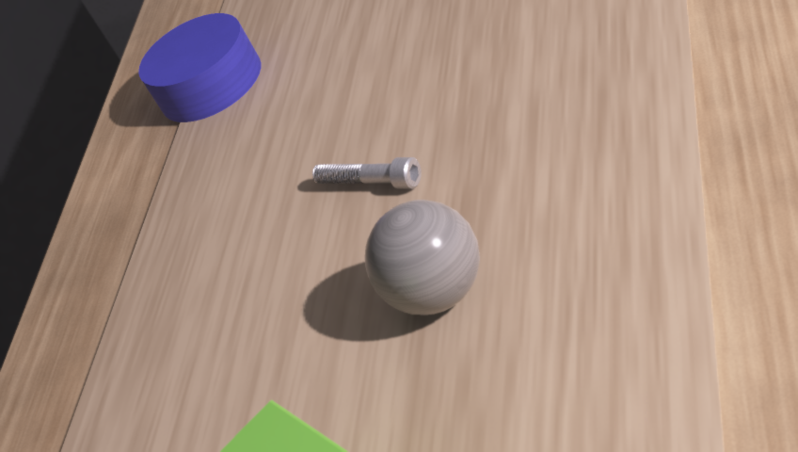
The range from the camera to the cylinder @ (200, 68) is 59.6 cm.
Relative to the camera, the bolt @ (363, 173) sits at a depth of 51.3 cm.
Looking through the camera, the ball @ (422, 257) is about 42.7 cm away.
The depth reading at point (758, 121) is 46.4 cm.
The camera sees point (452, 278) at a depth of 43.0 cm.
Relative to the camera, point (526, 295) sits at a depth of 44.3 cm.
